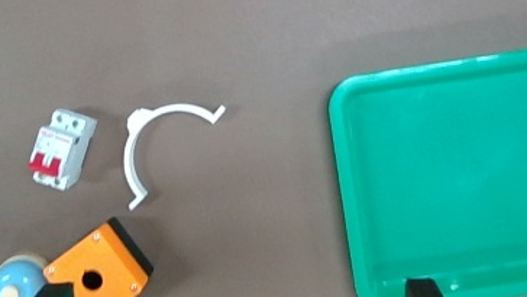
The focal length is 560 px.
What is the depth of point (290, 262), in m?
0.63
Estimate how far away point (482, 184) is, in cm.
62.9
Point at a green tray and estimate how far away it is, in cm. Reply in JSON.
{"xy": [492, 170], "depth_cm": 62.9}
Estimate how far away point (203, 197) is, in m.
0.63
